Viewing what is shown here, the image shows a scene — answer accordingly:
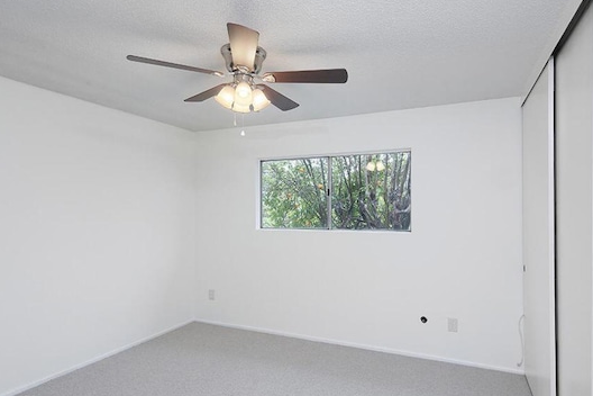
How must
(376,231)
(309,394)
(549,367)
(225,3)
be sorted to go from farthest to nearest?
(376,231) → (309,394) → (549,367) → (225,3)

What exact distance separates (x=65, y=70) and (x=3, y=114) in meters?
0.62

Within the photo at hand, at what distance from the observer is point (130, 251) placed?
3.59 meters

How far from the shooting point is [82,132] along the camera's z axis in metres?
3.17

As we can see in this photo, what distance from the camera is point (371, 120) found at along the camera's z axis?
345 centimetres

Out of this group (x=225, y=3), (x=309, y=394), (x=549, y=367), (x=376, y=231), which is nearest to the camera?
(x=225, y=3)

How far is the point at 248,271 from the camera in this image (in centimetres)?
403

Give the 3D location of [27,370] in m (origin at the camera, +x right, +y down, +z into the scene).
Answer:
(-2.05, 1.32, 2.73)

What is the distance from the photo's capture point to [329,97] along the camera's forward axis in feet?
9.66

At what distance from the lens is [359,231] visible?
3533 millimetres

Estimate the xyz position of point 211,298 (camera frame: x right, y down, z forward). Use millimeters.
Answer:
(-1022, 1222, 4250)

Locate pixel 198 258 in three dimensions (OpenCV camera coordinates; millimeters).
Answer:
(-1214, 749, 4370)

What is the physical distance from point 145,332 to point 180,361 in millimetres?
779

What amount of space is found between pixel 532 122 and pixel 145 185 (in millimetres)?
3566

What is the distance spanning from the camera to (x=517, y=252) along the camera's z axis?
285cm

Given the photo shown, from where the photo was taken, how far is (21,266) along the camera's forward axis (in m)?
2.73

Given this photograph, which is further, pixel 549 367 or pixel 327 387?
pixel 327 387

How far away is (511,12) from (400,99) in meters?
1.36

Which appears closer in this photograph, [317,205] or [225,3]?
[225,3]

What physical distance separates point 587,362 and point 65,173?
3688mm

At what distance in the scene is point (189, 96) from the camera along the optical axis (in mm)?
3000

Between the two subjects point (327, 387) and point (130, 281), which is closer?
point (327, 387)

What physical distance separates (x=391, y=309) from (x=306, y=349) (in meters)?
0.93
